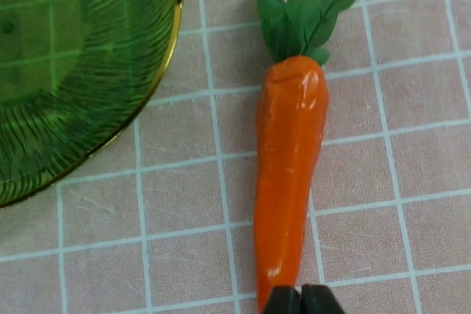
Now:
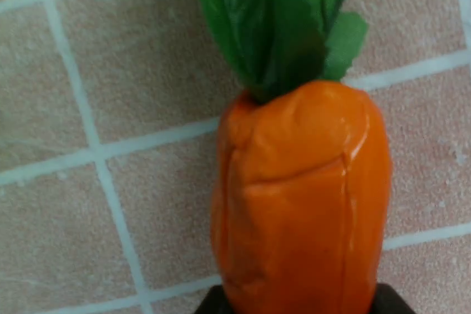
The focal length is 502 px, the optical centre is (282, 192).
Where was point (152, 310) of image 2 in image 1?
[221, 163]
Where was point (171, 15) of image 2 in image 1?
[253, 42]
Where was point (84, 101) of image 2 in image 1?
[210, 71]
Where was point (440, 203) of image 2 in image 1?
[359, 125]
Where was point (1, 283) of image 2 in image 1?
[150, 148]
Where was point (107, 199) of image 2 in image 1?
[211, 112]
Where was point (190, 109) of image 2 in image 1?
[255, 78]
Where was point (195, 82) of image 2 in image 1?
[259, 68]
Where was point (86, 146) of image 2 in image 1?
[207, 88]
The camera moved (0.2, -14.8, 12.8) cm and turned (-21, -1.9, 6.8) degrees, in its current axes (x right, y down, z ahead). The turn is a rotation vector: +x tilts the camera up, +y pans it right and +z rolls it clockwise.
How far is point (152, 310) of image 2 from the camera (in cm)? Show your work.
In image 1: (221, 163)
Lens distortion: small
Corrected for the turn = (221, 163) rotated by (21, 1.9, -6.8) degrees = (218, -26)
Parallax in y = -26 - 310 = -336 px
Pixels from centre = -26 - 192 = -218 px
Depth = (focal length · move down - pixels from centre · move ahead) / parallax = (502 · (-14.8) - (-218) · 12.8) / (-336) = (-7429.6 - (-2790.4)) / (-336) = -4639.2 / (-336) = 13.8 cm
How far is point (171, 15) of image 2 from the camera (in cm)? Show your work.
In image 1: (253, 42)
Lens distortion: small
Corrected for the turn = (253, 42) rotated by (21, 1.9, -6.8) degrees = (232, -189)
Parallax in y = -189 - 15 = -204 px
Pixels from centre = -189 - 192 = -381 px
Depth = (focal length · move down - pixels from centre · move ahead) / parallax = (502 · (-14.8) - (-381) · 12.8) / (-204) = (-7429.6 - (-4876.8)) / (-204) = -2552.8 / (-204) = 12.5 cm
